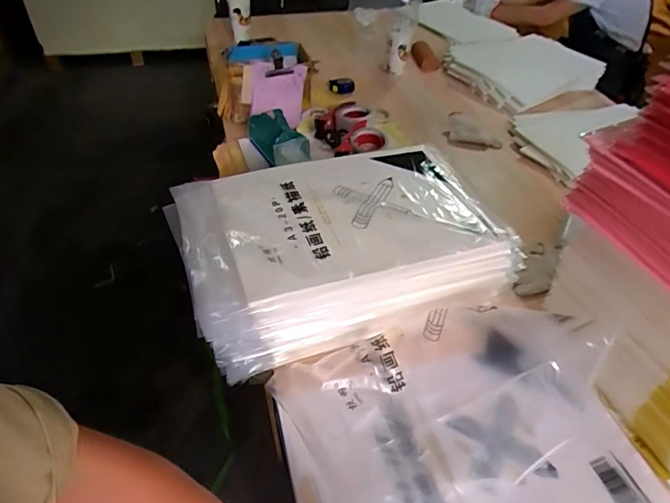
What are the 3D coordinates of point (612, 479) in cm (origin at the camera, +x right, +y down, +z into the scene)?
(38.4, 31.6, 65.2)

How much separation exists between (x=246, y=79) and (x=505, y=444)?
0.932 meters

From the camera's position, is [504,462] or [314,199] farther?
[314,199]

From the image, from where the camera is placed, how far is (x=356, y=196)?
776mm

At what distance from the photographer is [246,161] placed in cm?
112.8

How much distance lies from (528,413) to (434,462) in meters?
0.170

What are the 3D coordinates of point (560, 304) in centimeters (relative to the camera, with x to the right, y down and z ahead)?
(36.2, 8.5, 75.7)

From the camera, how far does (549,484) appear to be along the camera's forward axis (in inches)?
25.32

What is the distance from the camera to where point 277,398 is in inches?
25.99

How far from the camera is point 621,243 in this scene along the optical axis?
0.643m

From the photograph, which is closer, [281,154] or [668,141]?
[668,141]

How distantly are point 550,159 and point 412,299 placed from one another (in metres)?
0.665

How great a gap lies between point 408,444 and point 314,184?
429 millimetres

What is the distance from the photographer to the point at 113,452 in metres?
0.376

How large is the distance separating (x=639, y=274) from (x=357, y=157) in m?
0.485

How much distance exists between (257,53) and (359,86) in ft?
0.991

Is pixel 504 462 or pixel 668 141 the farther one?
pixel 504 462

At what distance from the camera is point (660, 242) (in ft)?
1.955

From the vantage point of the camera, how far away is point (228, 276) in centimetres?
62.8

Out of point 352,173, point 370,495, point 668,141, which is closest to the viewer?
point 668,141

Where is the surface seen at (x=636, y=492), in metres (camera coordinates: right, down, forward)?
(0.410, 0.328, 0.640)

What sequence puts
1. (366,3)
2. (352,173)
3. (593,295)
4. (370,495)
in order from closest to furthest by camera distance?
(370,495), (593,295), (352,173), (366,3)

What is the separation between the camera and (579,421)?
0.705 metres
